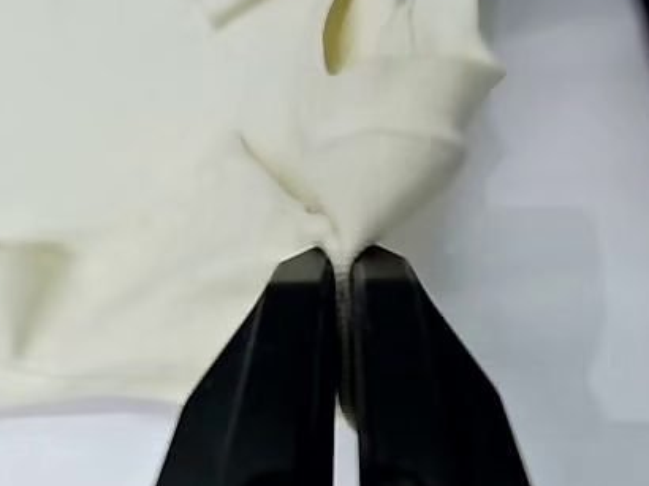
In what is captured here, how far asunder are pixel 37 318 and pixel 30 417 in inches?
1.31

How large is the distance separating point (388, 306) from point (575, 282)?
0.354 feet

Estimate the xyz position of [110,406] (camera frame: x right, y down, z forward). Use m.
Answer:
(-0.069, 0.053, 0.165)

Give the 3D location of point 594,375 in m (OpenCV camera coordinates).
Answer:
(0.082, 0.040, 0.137)

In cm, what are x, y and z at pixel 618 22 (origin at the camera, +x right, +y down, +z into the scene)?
(12.3, -9.2, 19.0)

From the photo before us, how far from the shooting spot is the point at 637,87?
17.5 cm

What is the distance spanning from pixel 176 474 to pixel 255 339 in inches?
0.74

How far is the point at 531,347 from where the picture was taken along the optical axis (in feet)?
0.476

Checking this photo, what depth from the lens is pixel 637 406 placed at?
0.130m

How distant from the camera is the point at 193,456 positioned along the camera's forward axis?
0.203 feet

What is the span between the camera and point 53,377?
0.171 meters

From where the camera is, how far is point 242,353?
2.66 inches

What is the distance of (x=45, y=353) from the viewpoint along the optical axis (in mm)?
174

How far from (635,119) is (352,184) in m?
0.136

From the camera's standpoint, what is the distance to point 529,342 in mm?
146

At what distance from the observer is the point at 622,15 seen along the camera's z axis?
0.191 metres

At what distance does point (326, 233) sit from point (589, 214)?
11.1cm
